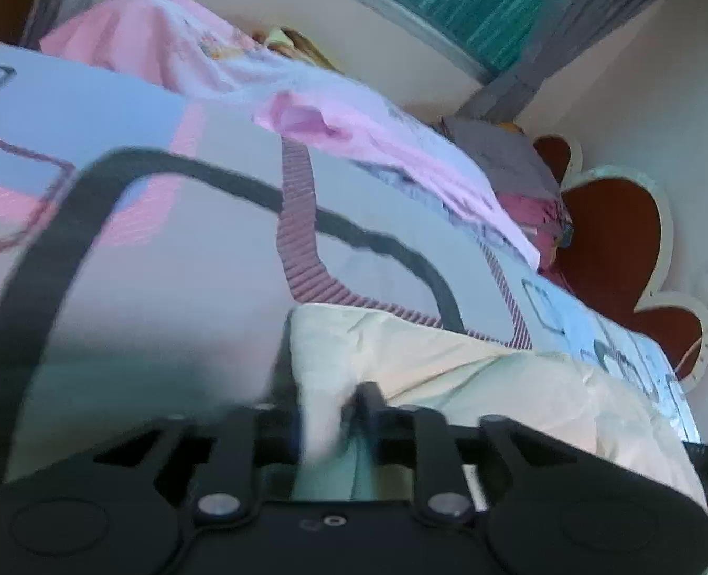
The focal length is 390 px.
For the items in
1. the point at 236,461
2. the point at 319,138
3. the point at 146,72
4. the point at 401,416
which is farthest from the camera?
the point at 146,72

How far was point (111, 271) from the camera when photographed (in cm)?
13.5

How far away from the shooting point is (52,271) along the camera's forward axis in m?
0.117

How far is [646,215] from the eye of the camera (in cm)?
121.0

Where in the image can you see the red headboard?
(612, 237)

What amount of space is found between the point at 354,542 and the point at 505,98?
1870mm

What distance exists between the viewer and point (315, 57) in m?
1.070

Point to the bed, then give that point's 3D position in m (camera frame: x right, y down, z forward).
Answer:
(161, 270), at (-0.081, -0.008, 0.151)

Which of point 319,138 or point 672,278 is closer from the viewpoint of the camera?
point 319,138

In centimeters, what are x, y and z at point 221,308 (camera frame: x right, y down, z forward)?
(-5.6, 0.9, 15.9)

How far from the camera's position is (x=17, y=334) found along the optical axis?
0.313ft

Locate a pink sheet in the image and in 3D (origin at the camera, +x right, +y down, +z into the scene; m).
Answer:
(355, 128), at (0.003, -0.188, 0.438)

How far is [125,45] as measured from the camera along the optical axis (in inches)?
18.90

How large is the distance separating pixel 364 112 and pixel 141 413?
0.473 metres

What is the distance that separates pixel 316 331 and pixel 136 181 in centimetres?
11.7

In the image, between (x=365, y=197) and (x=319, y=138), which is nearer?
(x=365, y=197)

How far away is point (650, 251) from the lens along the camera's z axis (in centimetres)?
118.2

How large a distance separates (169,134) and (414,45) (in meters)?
1.512

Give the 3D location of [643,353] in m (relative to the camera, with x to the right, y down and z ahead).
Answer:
(0.639, 0.136, 0.685)

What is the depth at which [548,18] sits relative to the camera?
1.247m
